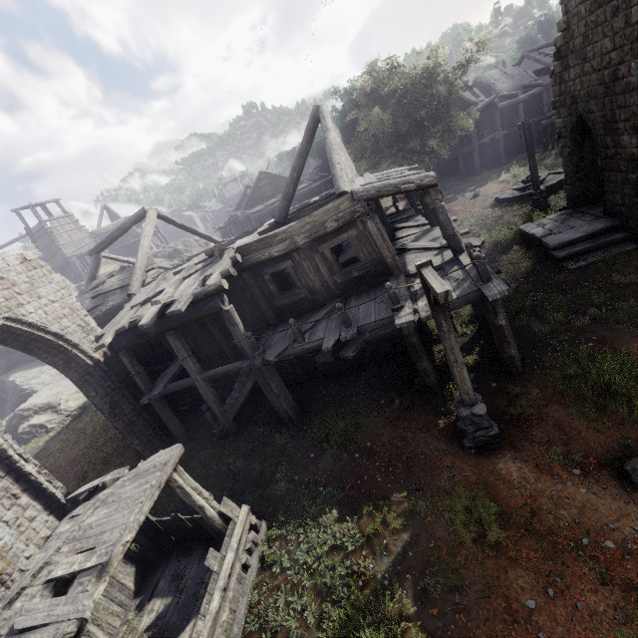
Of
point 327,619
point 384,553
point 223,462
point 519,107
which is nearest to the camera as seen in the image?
point 327,619

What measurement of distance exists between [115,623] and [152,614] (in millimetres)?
859

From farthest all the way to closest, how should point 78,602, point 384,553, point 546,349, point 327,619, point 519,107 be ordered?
1. point 519,107
2. point 546,349
3. point 384,553
4. point 327,619
5. point 78,602

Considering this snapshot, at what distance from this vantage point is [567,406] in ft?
24.5

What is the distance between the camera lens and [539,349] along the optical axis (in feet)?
30.3

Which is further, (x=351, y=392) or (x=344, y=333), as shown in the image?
(x=351, y=392)

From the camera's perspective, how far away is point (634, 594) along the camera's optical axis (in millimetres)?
4715

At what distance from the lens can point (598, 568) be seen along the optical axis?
5098mm

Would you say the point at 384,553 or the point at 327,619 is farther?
the point at 384,553

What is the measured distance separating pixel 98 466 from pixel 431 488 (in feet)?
44.5

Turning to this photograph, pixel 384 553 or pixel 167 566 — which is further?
pixel 167 566

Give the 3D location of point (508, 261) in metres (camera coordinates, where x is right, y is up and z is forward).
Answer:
(8.66, 2.61, 14.54)

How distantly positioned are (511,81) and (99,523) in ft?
145

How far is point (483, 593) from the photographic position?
5348mm

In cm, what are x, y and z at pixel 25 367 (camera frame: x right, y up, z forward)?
(-2107, -347, 2289)

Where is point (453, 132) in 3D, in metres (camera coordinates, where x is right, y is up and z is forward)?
(9.75, 13.59, 23.19)

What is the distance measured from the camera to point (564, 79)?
41.1 ft

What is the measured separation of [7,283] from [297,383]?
32.4ft

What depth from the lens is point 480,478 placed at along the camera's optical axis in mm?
6934

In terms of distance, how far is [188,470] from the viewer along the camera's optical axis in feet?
35.7

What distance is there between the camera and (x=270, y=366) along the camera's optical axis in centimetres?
1029

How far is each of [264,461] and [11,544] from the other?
5916 millimetres

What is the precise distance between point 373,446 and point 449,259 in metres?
6.17
